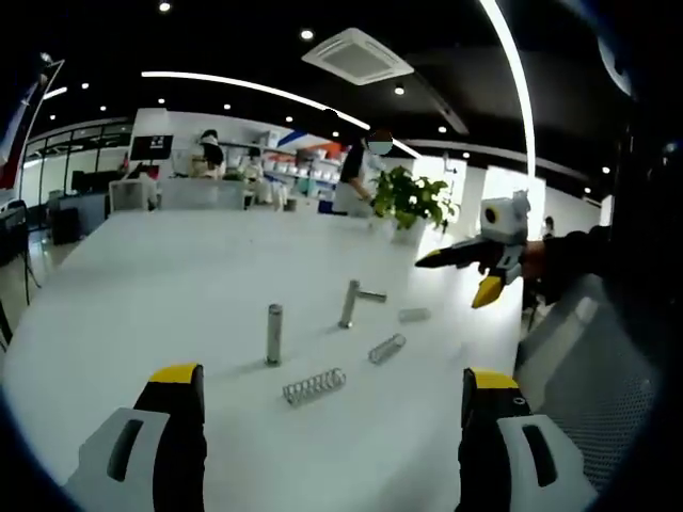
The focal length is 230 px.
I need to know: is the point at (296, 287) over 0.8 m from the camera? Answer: nope
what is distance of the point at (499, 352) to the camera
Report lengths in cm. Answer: approximately 24.8 cm
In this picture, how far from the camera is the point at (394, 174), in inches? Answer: approximately 35.7 in
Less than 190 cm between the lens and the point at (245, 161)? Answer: nope
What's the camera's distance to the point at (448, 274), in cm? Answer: approximately 59.5 cm
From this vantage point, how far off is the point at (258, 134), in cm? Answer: approximately 397.5 cm
